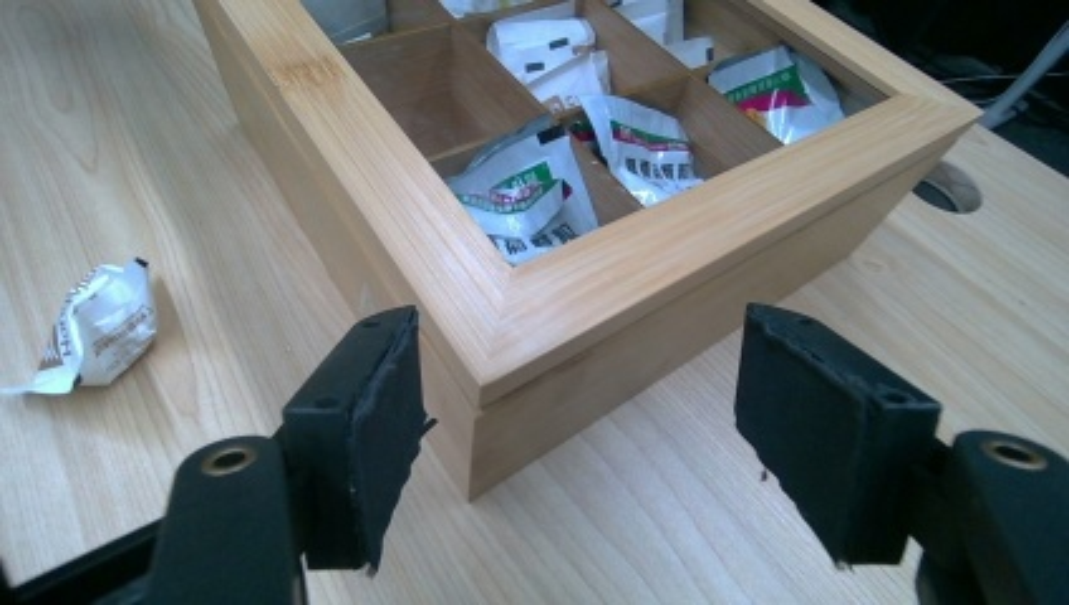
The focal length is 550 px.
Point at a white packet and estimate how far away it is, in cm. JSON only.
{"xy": [102, 336], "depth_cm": 18.8}
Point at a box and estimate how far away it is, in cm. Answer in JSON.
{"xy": [555, 334], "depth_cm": 12.5}
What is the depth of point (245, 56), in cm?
18.3
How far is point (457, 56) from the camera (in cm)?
22.6
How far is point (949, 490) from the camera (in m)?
0.063
